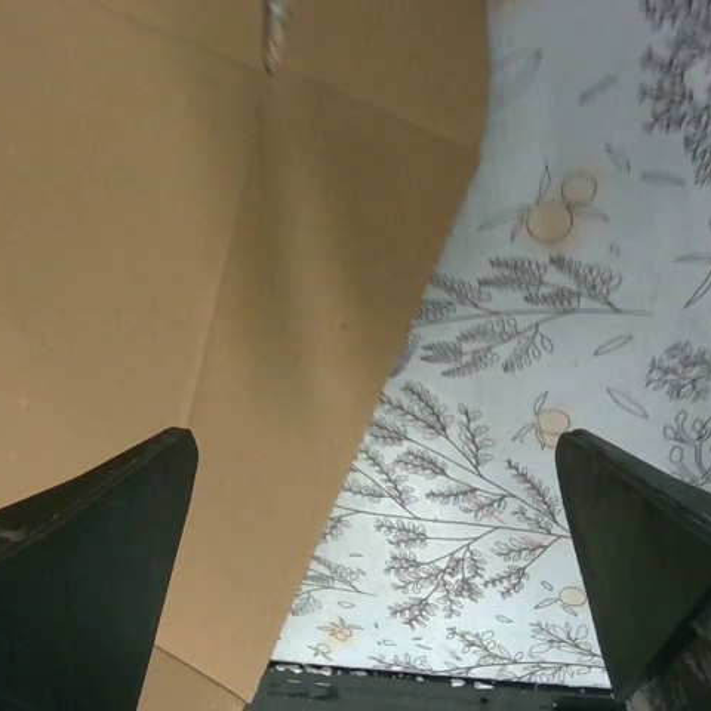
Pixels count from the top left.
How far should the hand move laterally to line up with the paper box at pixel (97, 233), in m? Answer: 0.090 m left
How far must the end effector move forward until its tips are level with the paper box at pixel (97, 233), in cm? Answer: 8.1 cm
